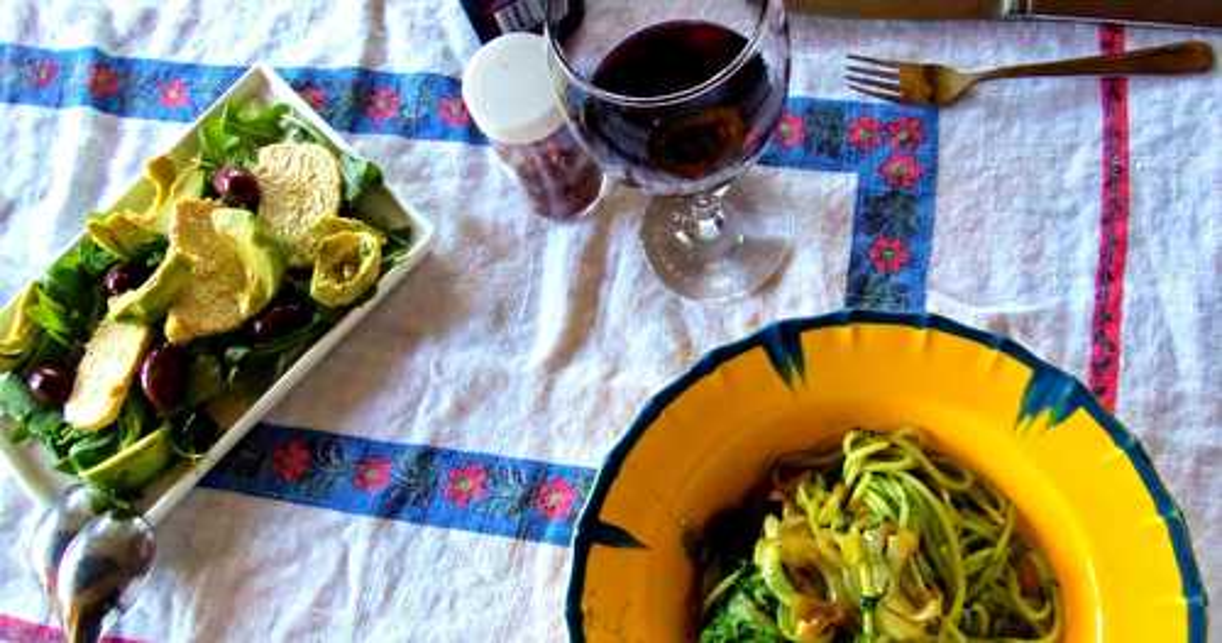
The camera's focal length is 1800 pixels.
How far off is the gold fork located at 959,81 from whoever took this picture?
It's roughly 32.0 in from the lens.
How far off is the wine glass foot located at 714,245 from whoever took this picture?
It's roughly 32.2 in from the lens.
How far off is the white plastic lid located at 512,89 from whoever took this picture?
It's roughly 31.8 in from the lens.
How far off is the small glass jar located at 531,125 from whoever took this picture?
It's roughly 31.5 in from the lens.
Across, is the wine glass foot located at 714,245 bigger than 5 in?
nope
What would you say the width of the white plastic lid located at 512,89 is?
Best guess: 1.9 in.
